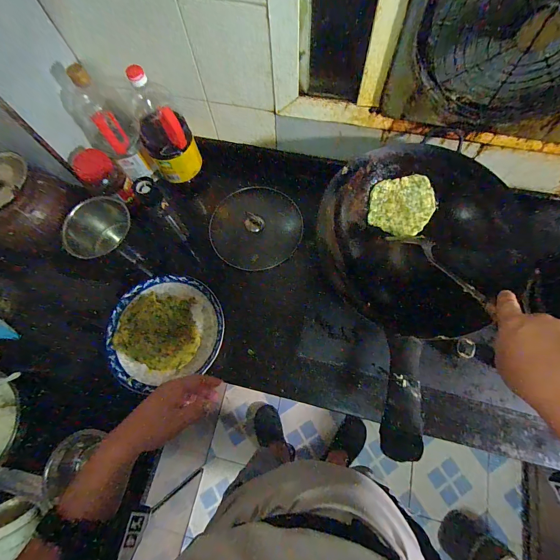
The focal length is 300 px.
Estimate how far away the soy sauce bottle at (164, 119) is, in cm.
70.5
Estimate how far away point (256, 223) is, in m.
0.746
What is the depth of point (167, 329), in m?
0.669
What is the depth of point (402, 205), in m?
0.661
